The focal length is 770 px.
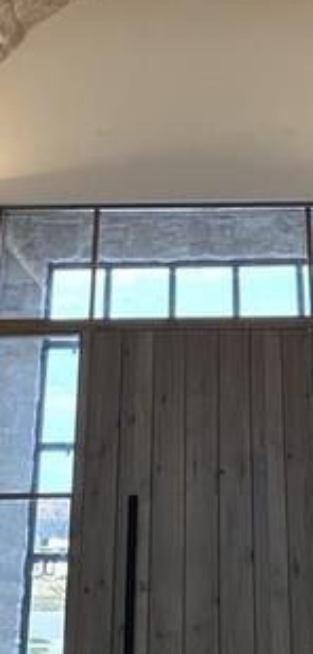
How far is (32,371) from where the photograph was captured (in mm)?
2713

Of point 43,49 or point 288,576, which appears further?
point 43,49

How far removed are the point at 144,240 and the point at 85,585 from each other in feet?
3.99

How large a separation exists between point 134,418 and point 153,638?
69 cm

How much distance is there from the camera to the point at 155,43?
10.1ft

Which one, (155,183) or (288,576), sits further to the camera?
(155,183)

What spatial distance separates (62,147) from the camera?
2948 mm

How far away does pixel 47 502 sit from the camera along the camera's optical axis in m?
2.55

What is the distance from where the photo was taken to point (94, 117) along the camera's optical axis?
299 cm

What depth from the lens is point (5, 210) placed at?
2907mm

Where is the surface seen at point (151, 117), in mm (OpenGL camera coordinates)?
(-12, 784, -2959)

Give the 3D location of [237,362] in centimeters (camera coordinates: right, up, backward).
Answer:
(28, -12, -259)

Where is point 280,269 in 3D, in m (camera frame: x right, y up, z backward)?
(0.45, 0.20, -2.74)

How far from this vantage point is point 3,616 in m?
2.45

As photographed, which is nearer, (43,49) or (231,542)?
(231,542)

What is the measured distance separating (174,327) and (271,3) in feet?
4.68

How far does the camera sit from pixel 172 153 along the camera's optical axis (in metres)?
2.89

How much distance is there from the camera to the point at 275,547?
2356 mm

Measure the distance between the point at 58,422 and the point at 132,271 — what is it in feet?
1.95

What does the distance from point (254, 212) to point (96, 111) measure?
0.73 metres

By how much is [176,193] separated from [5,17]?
96cm
